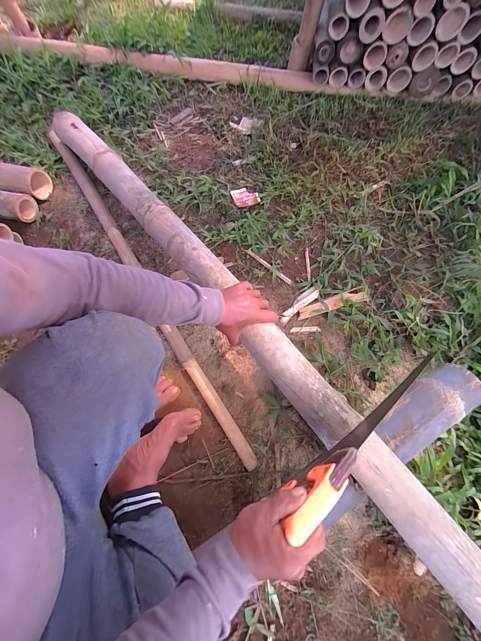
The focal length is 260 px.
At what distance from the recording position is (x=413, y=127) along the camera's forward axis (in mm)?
1005

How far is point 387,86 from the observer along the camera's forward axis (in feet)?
3.394

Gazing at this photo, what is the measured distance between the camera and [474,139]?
3.399 ft

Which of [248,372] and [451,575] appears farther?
[248,372]

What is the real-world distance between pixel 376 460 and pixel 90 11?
201.1 cm

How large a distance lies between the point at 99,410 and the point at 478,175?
4.264ft

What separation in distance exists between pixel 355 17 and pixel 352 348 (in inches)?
44.78

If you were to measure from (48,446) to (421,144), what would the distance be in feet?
4.720

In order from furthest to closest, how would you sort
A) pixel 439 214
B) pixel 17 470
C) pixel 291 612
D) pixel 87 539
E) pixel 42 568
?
pixel 439 214 → pixel 291 612 → pixel 87 539 → pixel 42 568 → pixel 17 470

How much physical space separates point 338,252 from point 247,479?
0.671 m

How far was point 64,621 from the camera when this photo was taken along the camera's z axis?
30.2 centimetres

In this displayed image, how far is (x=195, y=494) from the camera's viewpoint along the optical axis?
1.861 feet

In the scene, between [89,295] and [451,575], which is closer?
[89,295]

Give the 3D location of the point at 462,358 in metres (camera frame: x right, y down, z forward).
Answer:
(0.605, 0.105, 0.698)

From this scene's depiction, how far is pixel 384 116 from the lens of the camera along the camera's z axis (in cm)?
104.4

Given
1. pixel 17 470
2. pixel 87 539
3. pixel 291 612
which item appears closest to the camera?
pixel 17 470

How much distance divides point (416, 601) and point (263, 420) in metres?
0.462

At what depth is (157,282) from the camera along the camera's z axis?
0.402 metres

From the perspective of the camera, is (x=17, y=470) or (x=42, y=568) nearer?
(x=17, y=470)

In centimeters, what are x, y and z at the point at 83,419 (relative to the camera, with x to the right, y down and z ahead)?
(-16.6, 10.4, 27.1)

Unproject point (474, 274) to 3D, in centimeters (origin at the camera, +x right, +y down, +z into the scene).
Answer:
(67.5, -13.1, 73.8)

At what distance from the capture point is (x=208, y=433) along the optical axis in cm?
61.6

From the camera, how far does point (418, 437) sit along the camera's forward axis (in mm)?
487
